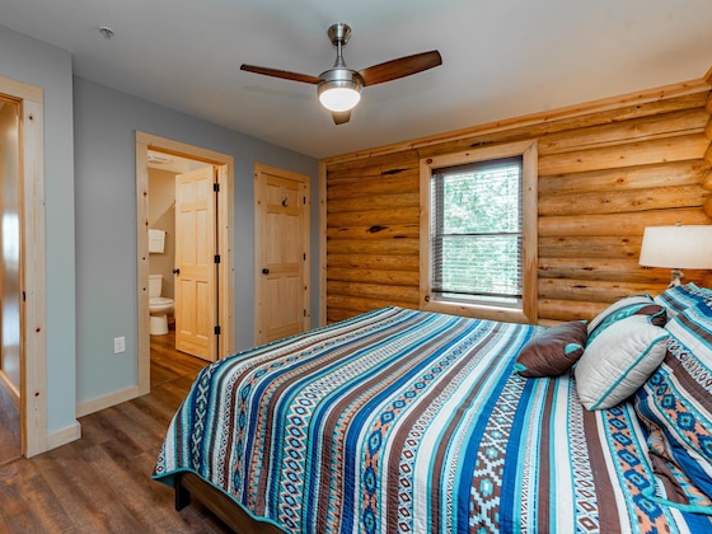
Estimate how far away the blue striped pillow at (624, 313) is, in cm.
160.6
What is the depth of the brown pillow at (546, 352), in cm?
146.3
